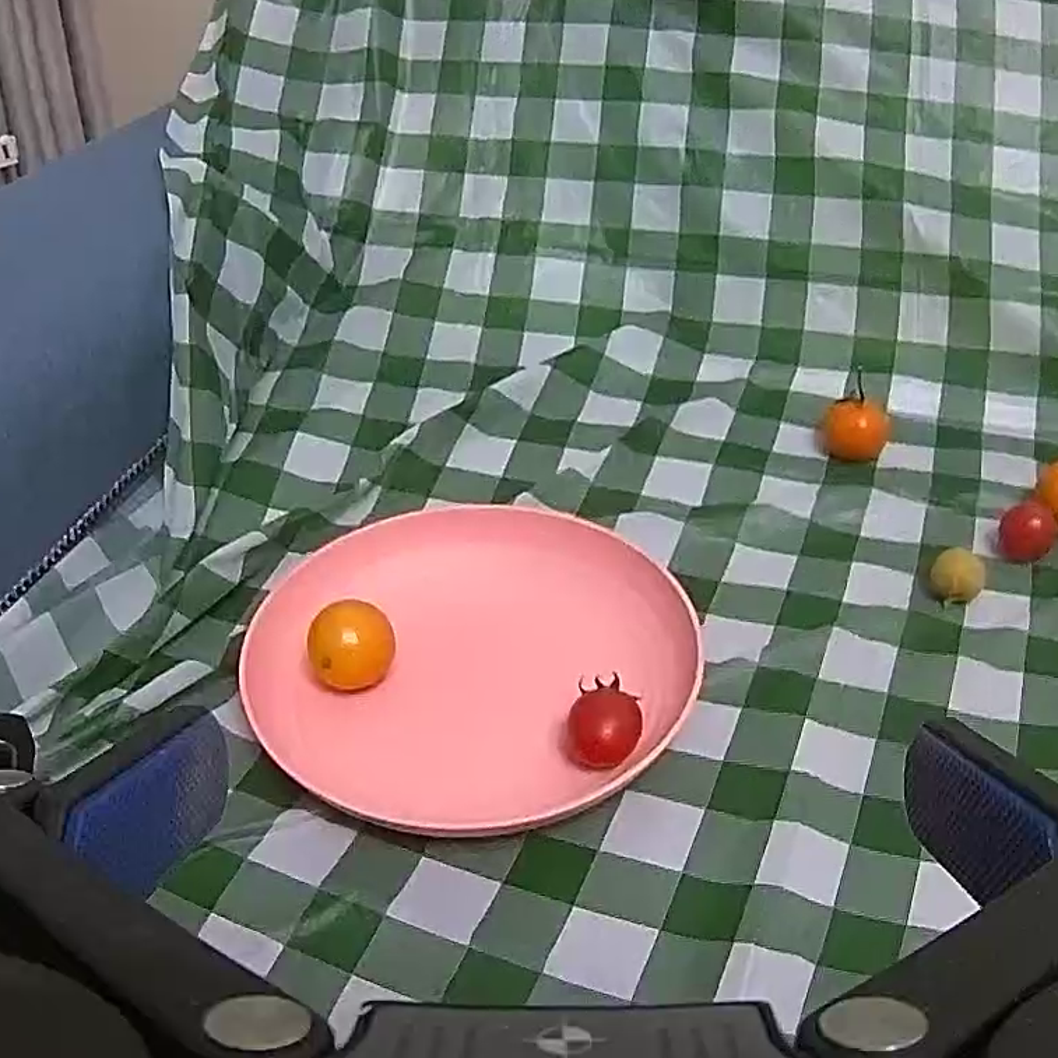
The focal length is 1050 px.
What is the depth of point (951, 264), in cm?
63.1
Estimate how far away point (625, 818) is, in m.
0.393
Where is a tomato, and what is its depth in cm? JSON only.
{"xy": [605, 714], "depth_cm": 40.8}
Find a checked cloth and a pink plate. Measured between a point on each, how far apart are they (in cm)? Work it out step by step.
Checked cloth: at (621, 97), depth: about 69.6 cm
Pink plate: at (505, 601), depth: about 49.1 cm
Difference across the image: about 32.9 cm
Depth difference = 69.6 - 49.1 = 20.5 cm
Straight-line distance = sqrt(difference across the image^2 + depth difference^2) = sqrt(32.9^2 + 20.5^2) = 38.8 cm
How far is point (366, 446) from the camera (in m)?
0.604
